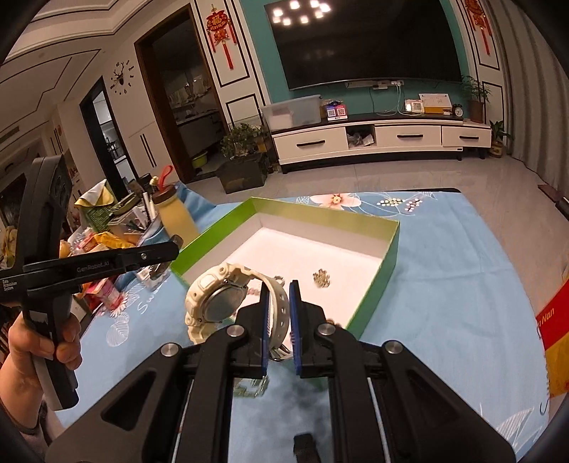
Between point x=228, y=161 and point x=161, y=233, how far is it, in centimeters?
~161.0 centimeters.
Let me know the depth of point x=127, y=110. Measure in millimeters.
~2016 millimeters.
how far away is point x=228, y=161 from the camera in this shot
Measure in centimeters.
~191.6 centimeters.
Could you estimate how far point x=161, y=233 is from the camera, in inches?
~18.1 inches.
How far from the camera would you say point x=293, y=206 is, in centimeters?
~35.2 centimeters.
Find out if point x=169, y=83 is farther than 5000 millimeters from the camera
No.
